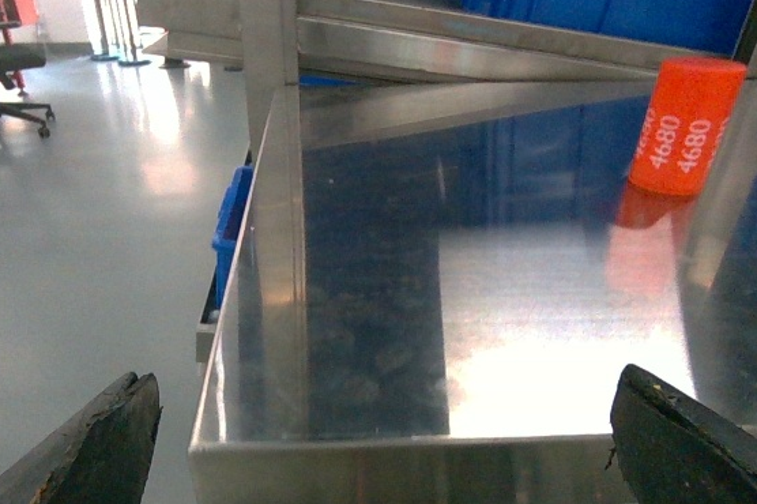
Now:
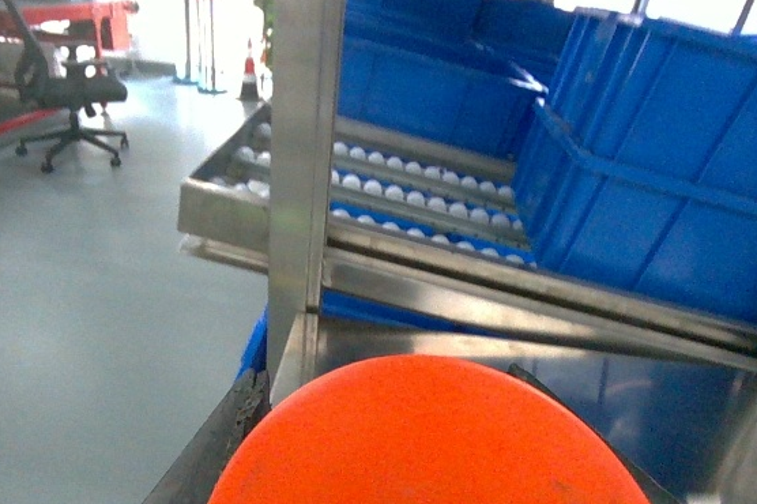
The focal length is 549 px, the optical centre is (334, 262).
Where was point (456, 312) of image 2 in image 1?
[436, 66]
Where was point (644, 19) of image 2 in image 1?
out of view
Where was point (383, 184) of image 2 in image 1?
hidden
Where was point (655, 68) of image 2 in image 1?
out of view
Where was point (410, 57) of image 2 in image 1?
out of view
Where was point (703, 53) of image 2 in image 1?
out of view
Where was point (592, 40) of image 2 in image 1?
out of view
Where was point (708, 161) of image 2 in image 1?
out of view
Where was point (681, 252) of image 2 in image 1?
out of view
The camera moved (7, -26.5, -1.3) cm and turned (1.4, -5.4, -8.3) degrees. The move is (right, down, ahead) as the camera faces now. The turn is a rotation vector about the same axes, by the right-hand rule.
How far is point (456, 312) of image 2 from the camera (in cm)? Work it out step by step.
Match in image 1: (436, 66)
Lens distortion: small
With the camera's turn undone = (436, 66) rotated by (-1.4, 5.4, 8.3) degrees = (516, 97)
Shift in y = 97 - 312 = -215 px
Pixels from centre = 97 - 262 = -165 px
Depth = (focal length × move down - pixels from centre × move ahead) / shift = (549 × (-26.5) - (-165) × (-1.3)) / (-215) = (-14548.5 - 214.5) / (-215) = -14763 / (-215) = 68.7 cm
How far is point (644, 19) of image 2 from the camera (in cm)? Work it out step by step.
Match in image 1: out of view, so can't triangulate
Depth by eye ≈ 58.6 cm
